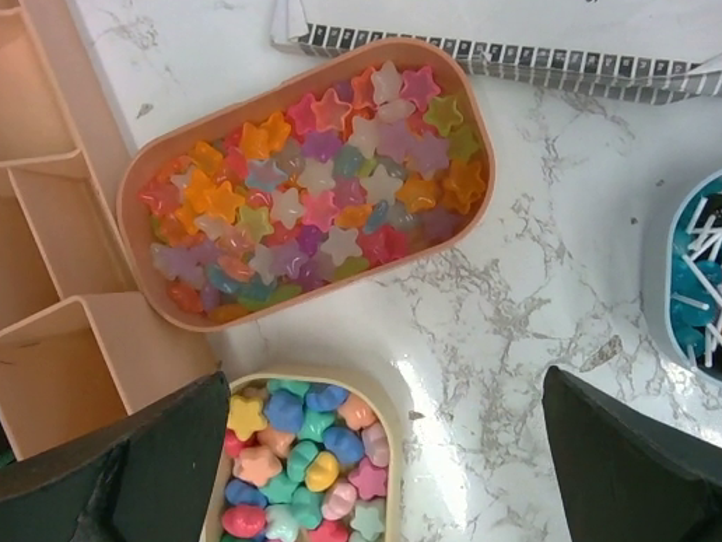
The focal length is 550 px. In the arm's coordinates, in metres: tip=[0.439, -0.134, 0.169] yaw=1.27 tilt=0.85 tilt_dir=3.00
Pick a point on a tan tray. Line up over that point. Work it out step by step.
Tan tray: pixel (349, 378)
Where the gripper would land: (439, 339)
Gap right in the image ≈ -0.045 m
Gap up in the image ≈ -0.018 m
Image right, in the arm's axes = (cos(yaw), sin(yaw)) = (cos(1.27), sin(1.27)) = (0.296, 0.955)
Image up, in the arm's axes = (-sin(yaw), cos(yaw)) = (-0.955, 0.296)
Move = gap right × image right + gap up × image up = -0.045 × (0.296, 0.955) + (-0.018) × (-0.955, 0.296) = (0.004, -0.048) m
Target = tip + move = (0.439, -0.134) + (0.004, -0.048) = (0.443, -0.182) m
Distance to move = √(0.004² + (-0.048)²) = 0.048 m
Lined up before moving (within 0.02 m)? 0.048 ≥ 0.02, so no
